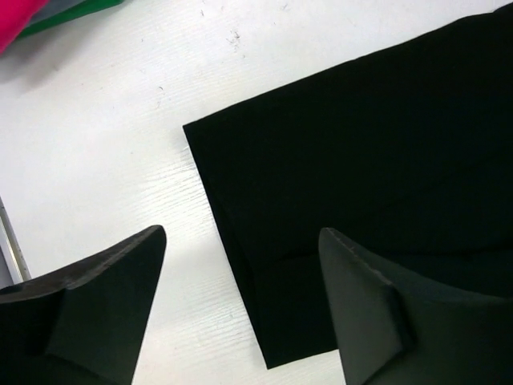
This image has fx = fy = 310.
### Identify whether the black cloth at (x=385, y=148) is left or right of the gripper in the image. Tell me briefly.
My answer: right.

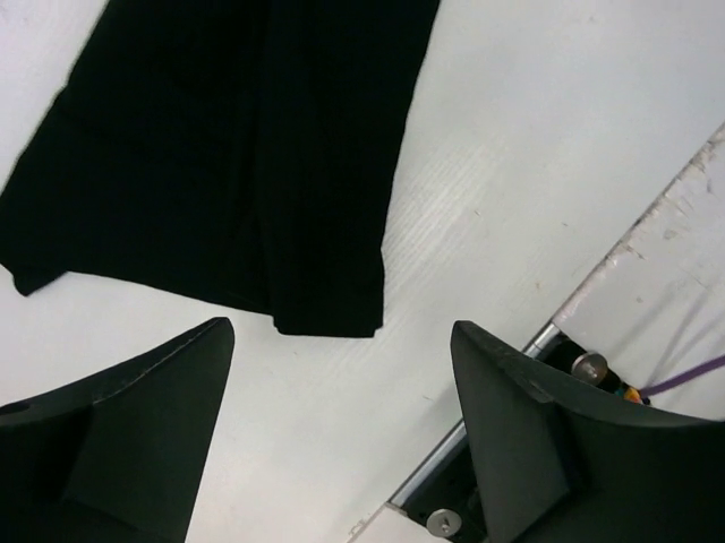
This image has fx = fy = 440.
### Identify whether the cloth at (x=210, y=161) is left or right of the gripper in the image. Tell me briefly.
My answer: left.

